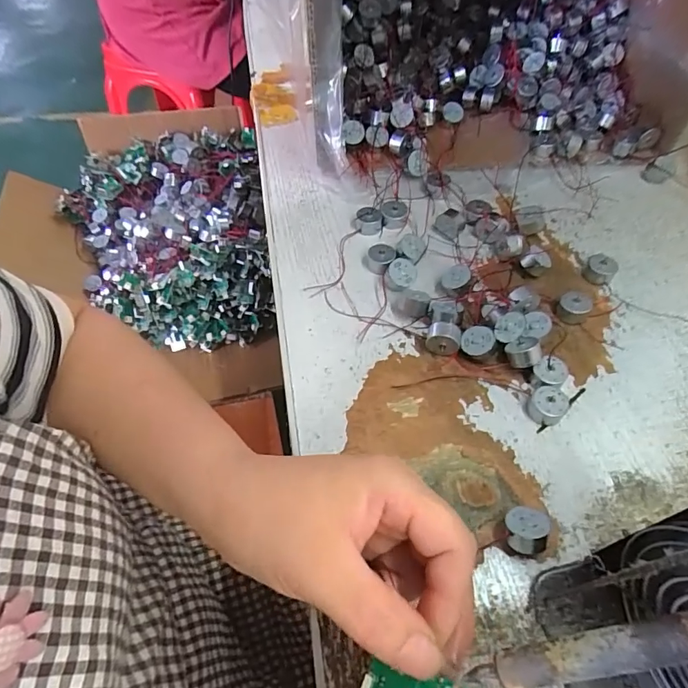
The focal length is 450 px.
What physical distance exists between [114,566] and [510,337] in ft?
0.912

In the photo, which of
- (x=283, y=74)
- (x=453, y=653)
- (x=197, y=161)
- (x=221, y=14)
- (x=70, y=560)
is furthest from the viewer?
(x=221, y=14)

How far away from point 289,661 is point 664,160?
1.992 feet

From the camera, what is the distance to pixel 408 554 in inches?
7.81

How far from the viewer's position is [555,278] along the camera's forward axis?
377mm

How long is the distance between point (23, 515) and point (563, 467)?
284 mm

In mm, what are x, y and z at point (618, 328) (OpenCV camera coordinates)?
(214, -12, 343)

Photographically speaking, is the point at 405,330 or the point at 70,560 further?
the point at 405,330

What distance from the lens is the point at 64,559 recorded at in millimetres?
193

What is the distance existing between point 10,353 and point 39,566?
11.5 cm

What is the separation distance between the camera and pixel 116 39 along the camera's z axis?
1.216m

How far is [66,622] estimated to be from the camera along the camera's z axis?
7.26 inches

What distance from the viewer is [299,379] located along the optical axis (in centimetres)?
31.8

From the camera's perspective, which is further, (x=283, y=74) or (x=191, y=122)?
(x=191, y=122)

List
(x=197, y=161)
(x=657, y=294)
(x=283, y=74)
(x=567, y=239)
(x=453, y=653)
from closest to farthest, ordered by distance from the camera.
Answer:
(x=453, y=653)
(x=657, y=294)
(x=567, y=239)
(x=283, y=74)
(x=197, y=161)

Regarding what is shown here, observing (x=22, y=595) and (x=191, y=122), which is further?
(x=191, y=122)

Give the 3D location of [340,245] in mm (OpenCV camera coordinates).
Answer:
(-2, -87, 400)

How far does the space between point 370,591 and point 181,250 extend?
0.513 meters

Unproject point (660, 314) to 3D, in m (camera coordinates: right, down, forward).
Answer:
(0.251, -0.023, 0.349)

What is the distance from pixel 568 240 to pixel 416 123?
0.638 ft

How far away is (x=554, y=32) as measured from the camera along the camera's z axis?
1.667 ft

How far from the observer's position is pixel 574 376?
315 millimetres

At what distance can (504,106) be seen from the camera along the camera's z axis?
1.686ft
